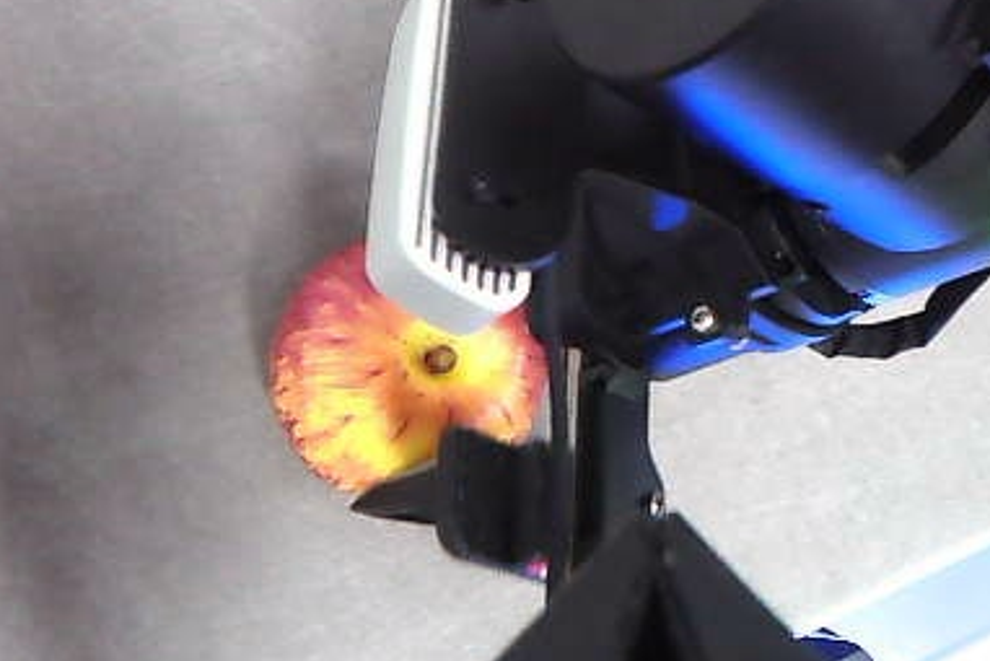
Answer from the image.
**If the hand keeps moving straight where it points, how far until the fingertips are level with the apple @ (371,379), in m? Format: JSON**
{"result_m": 0.174}

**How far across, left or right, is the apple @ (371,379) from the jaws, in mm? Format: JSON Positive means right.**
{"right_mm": -74}

